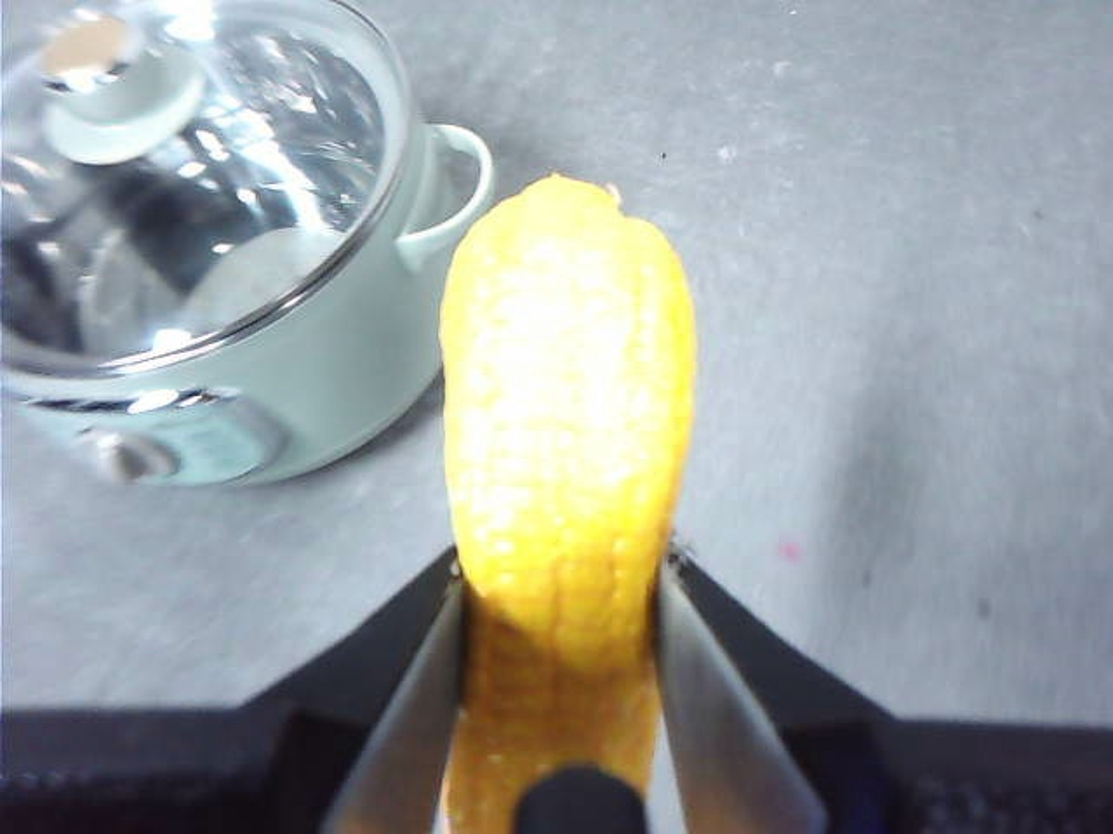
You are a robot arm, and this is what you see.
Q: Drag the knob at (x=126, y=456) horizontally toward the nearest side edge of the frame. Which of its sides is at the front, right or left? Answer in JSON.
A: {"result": "left"}
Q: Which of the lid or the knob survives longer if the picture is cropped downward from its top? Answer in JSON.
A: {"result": "the knob"}
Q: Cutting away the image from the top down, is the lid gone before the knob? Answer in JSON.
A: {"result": "yes"}
